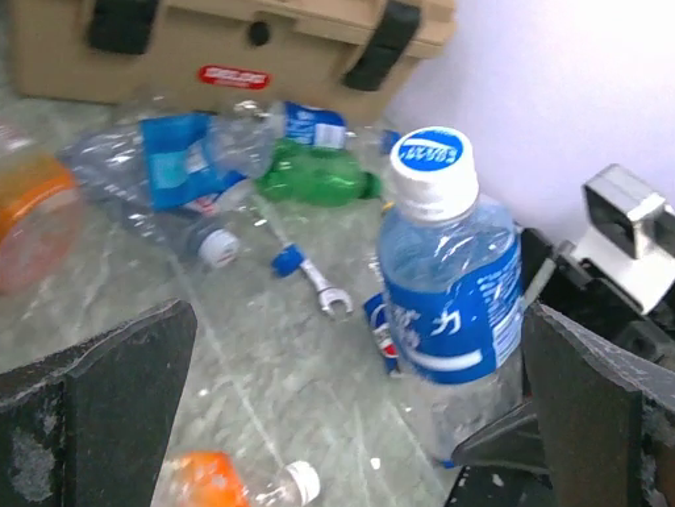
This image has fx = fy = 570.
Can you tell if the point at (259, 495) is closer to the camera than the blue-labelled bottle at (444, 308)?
No.
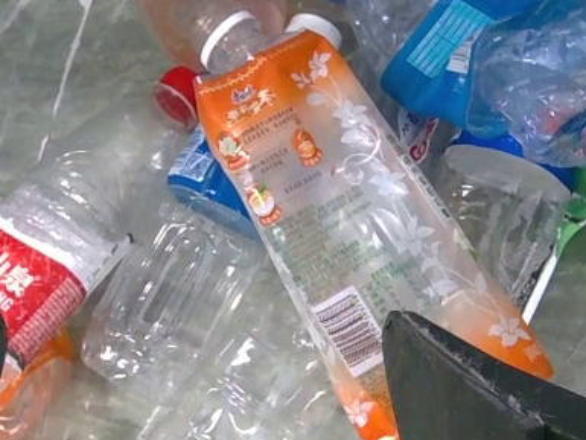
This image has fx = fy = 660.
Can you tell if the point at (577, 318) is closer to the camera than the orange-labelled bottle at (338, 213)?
No.
